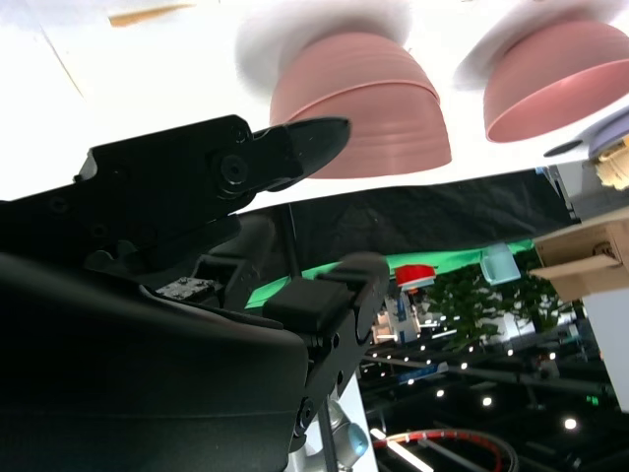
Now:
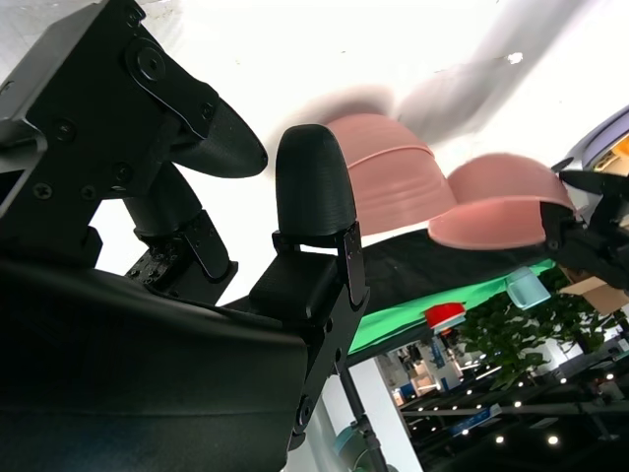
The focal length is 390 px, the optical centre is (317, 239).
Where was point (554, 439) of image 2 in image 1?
[488, 401]
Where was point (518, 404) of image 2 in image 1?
[464, 366]
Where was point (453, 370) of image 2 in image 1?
[412, 326]
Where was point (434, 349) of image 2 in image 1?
[399, 303]
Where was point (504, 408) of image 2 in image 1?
[451, 367]
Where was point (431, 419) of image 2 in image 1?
[383, 365]
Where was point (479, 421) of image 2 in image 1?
[426, 374]
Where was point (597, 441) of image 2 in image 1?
[524, 408]
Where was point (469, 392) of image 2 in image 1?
[422, 348]
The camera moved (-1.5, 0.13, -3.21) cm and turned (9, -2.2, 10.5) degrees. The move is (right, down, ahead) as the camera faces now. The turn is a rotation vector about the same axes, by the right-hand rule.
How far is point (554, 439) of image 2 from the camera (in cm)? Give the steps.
In image 1: (488, 401)
Lens distortion: small
With the camera's turn undone = (488, 401) rotated by (-9, 2.2, -10.5) degrees = (556, 442)
Disparity in y = 442 - 439 = 3 px, too small to triangulate
Depth by eye ~ 415.5 cm
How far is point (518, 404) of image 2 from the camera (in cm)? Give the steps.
In image 1: (464, 366)
Lens distortion: small
With the camera's turn undone = (464, 366) rotated by (-9, 2.2, -10.5) degrees = (519, 407)
Disparity in y = 407 - 404 = 3 px, too small to triangulate
Depth by eye ~ 446.0 cm
